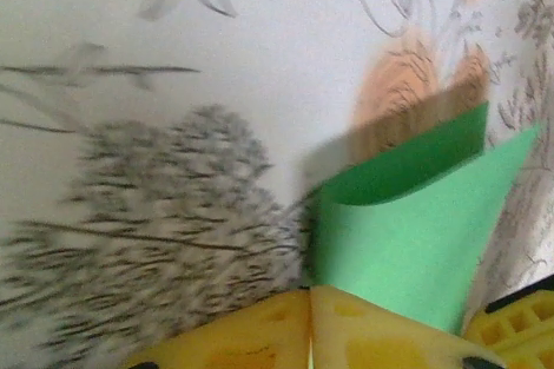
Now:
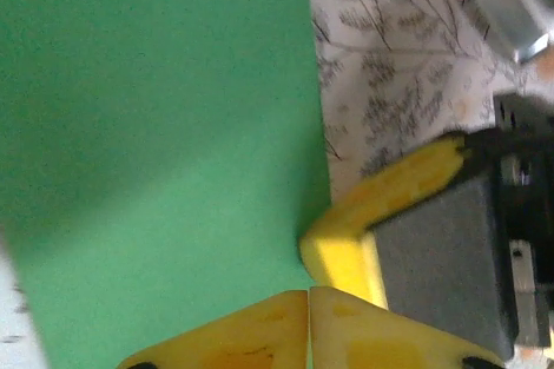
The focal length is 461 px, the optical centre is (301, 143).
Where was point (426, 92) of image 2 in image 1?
[526, 201]
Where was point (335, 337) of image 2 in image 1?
on the gripper
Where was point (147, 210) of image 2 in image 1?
hidden
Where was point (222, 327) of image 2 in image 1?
on the gripper
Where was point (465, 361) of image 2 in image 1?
on the gripper
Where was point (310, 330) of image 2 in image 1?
on the gripper
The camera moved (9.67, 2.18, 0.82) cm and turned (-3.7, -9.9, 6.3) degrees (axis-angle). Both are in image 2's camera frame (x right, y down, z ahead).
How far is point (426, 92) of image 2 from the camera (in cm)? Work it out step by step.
Same point in image 1: (526, 201)
Lens distortion: small
Without the rotation = (526, 201) rotated by (3.7, 9.9, -6.3) degrees = (637, 143)
Shift in x = 637 - 426 = 211 px
Pixels from centre = 637 - 301 = 336 px
Depth = (focal length × move right - pixels from centre × move ahead) / shift = (461 × 9.67 - 336 × 0.82) / 211 = (4457.87 - 275.52) / 211 = 4182.35 / 211 = 19.8 cm
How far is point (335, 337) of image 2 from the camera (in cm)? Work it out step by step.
Same point in image 1: it moves with the camera, so can't triangulate
Depth ≈ 7.0 cm
